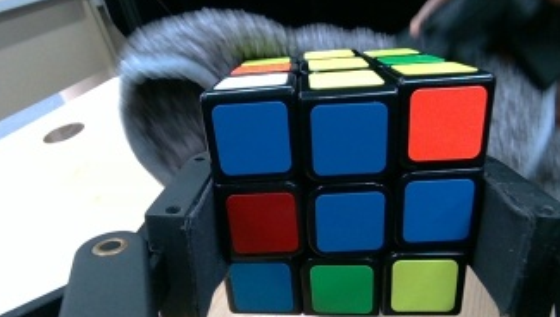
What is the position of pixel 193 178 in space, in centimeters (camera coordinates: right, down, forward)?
(-2.0, 0.5, 9.0)

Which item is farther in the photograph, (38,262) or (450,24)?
(38,262)

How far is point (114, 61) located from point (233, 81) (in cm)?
193.2

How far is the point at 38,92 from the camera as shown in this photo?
1.55 metres

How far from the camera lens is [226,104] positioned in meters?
0.08

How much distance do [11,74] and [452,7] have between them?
1.73m

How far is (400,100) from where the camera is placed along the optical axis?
0.07m

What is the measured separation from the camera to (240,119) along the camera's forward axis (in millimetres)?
80

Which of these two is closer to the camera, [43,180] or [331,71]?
[331,71]

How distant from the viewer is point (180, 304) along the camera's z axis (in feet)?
0.26

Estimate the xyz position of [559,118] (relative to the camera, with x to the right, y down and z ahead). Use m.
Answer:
(0.116, -0.017, 0.148)

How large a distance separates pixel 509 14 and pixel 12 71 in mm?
1747

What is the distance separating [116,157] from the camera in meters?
0.40

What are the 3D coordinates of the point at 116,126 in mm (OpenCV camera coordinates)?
(-197, -38, 462)

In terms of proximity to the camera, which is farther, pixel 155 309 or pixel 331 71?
pixel 331 71

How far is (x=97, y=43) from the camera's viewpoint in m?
1.73

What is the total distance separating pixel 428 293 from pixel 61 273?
0.881 feet

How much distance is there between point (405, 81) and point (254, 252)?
52mm

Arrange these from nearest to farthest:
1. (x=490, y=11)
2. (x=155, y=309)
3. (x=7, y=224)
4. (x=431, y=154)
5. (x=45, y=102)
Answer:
(x=155, y=309), (x=431, y=154), (x=490, y=11), (x=7, y=224), (x=45, y=102)

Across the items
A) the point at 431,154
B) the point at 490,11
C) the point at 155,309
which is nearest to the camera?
the point at 155,309

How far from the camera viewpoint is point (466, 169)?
78mm

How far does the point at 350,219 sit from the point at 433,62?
0.04 meters

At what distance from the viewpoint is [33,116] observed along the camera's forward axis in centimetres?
154.5
